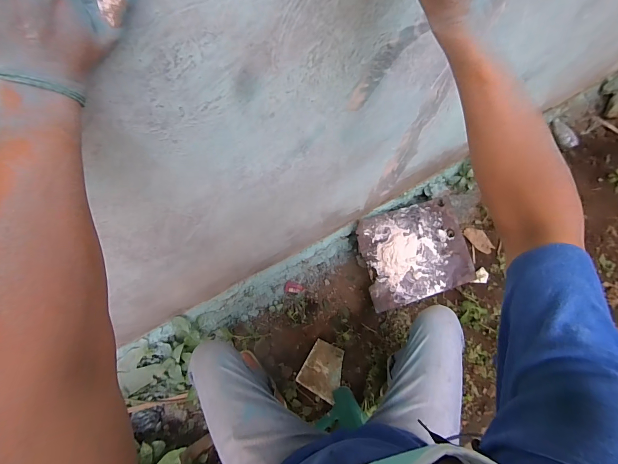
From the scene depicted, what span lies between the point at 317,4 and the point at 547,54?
0.812 m

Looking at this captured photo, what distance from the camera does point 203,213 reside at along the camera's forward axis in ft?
2.040

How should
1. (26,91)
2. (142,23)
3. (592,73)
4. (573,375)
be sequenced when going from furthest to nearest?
(592,73) → (142,23) → (26,91) → (573,375)

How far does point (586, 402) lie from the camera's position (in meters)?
0.202

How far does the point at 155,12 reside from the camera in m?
0.291

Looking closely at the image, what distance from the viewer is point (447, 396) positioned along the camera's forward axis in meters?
0.621

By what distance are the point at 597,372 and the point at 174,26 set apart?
0.462 metres

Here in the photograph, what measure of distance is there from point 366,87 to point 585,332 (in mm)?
473

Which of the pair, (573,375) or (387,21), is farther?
(387,21)

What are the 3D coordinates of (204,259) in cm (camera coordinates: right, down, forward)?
(-27.4, 7.3, 80.7)

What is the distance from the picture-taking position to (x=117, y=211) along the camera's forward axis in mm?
497

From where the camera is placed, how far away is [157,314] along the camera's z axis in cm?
99.0

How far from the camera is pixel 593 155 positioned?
1.362m

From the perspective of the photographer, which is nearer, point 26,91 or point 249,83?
point 26,91

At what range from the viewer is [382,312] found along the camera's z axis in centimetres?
117.6

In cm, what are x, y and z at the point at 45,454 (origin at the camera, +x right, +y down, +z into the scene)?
(-15.5, 13.1, 18.0)

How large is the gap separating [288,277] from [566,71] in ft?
3.992

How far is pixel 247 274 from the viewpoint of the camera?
1128 millimetres

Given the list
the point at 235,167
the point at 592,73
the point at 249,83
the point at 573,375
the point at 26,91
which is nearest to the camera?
the point at 573,375

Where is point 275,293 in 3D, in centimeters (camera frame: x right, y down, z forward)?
(-13.3, 24.6, 121.8)

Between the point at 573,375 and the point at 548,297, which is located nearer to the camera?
the point at 573,375

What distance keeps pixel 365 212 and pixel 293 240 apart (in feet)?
1.035

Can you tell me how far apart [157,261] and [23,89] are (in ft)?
1.638
